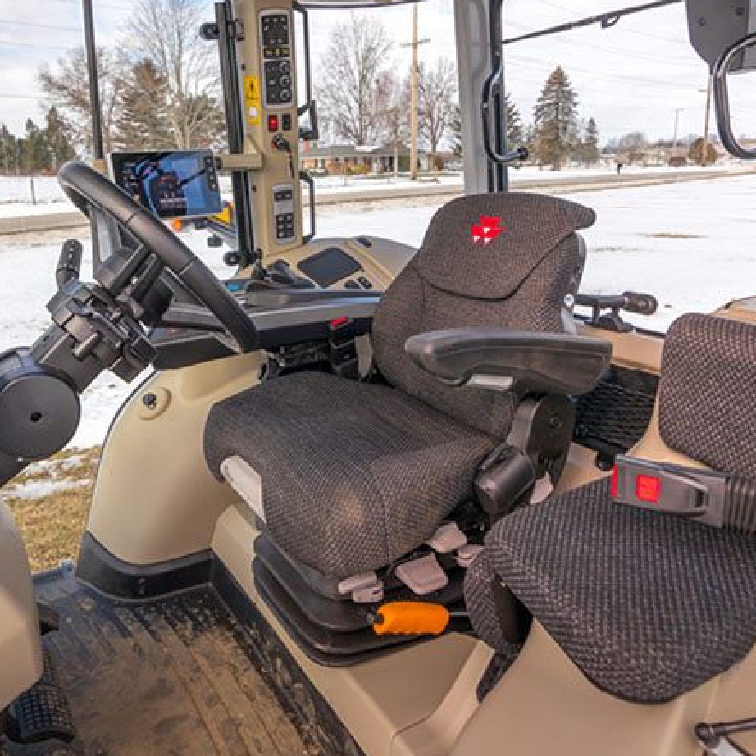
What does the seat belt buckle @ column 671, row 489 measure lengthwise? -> 11.9 cm
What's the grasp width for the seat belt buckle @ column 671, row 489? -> 5.1 cm
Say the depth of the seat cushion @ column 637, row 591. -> 88.0 cm
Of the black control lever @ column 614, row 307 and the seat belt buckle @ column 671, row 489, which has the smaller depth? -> the seat belt buckle
